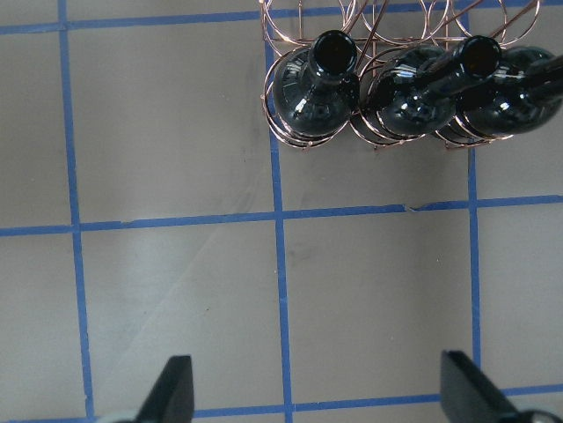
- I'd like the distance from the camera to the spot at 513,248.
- 500 millimetres
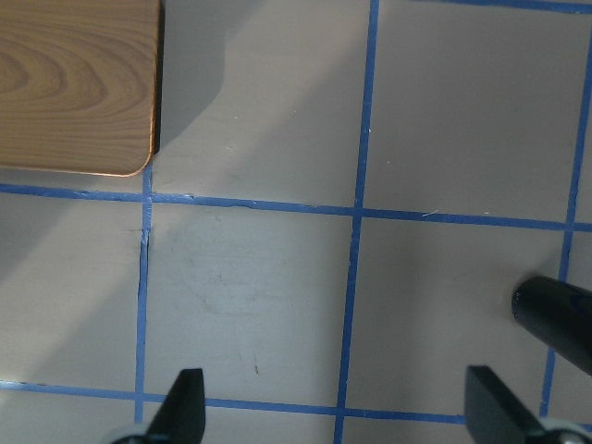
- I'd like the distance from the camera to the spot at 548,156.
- 478 millimetres
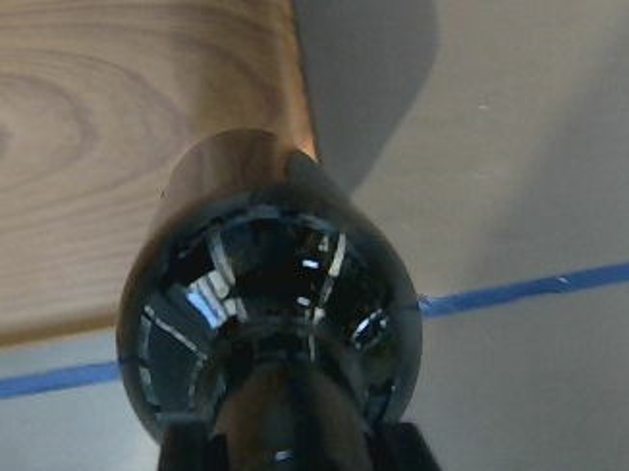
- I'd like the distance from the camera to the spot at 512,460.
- 494 millimetres
